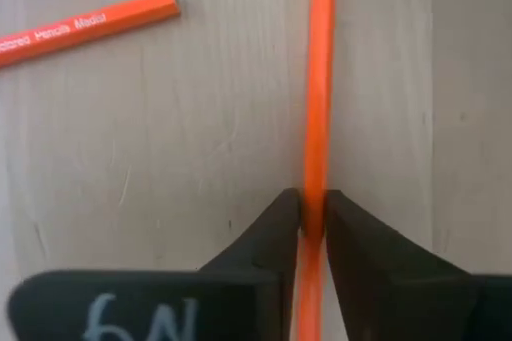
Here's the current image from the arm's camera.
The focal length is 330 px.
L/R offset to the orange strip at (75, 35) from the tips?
0.060 metres to the left

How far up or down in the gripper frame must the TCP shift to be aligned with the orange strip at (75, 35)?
0.057 metres up

